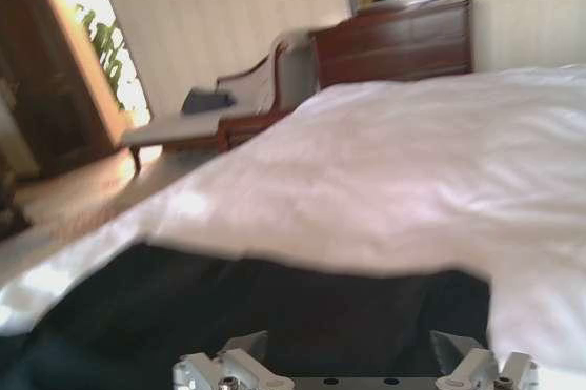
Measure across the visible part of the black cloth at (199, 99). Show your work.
True size: about 43.7 cm
Edges: (183, 103), (230, 94)
Size in the image = sqrt((230 - 183)^2 + (103 - 94)^2) = 48 px
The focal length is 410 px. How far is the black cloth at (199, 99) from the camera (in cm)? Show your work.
Distance = focal length * true size / size in the image = 410 * 43.7 / 48 = 373.3 cm
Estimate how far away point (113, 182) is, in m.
3.678
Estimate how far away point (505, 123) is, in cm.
83.1
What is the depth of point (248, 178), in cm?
82.2
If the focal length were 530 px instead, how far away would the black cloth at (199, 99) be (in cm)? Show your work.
Distance = focal length * true size / size in the image = 530 * 43.7 / 48 = 482.5 cm
